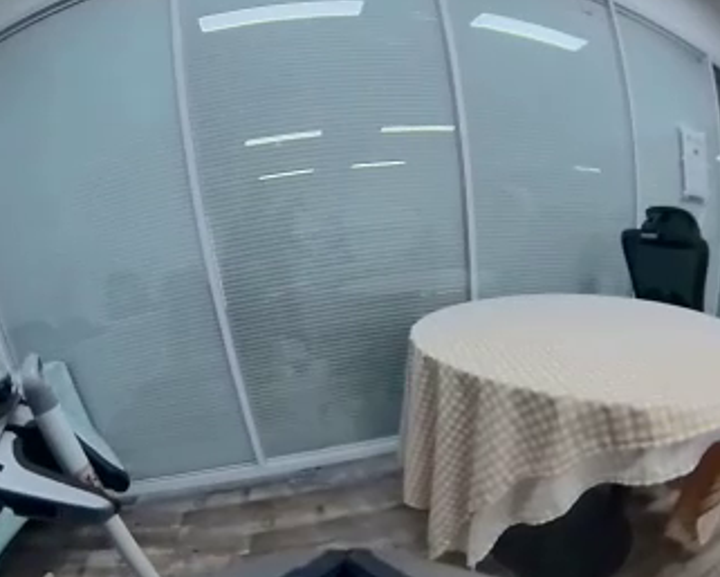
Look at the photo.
Prompt: Estimate the distance from the camera to pixel <265, 257>. Answer in m. A rough figure will do.
Response: roughly 1.4 metres

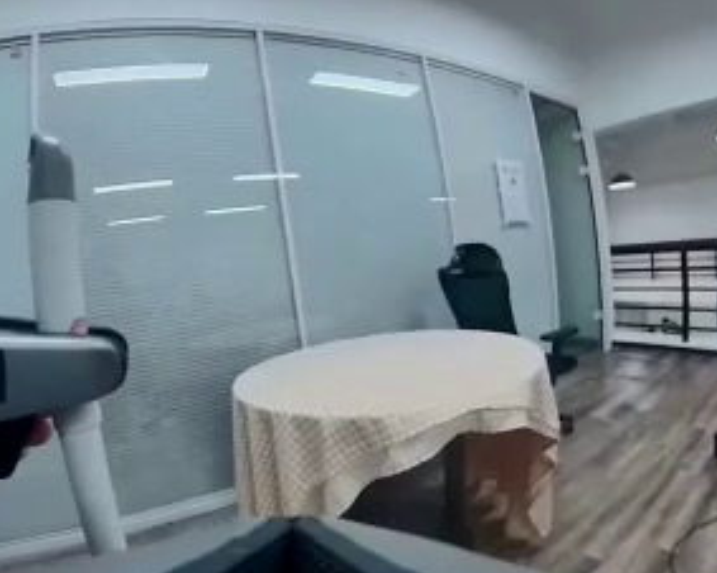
Prompt: Estimate the distance from the camera to pixel <305, 371>. Answer in m. A rough figure will do.
Response: roughly 1.2 metres

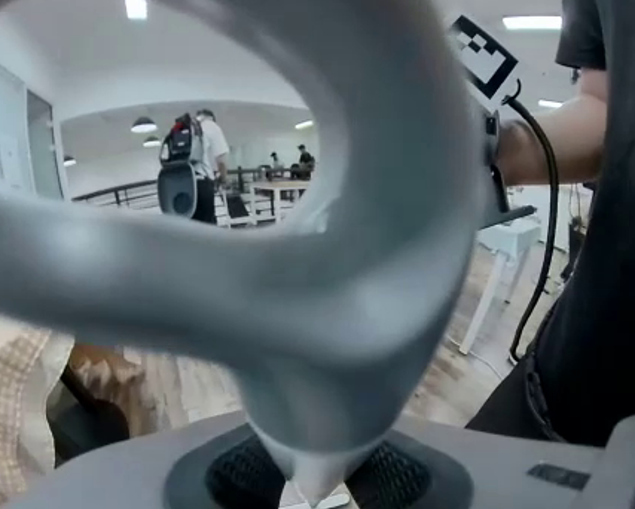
Prompt: Estimate the distance from the camera to pixel <139, 201>. Answer in m. A rough figure will do.
Response: roughly 3.4 metres

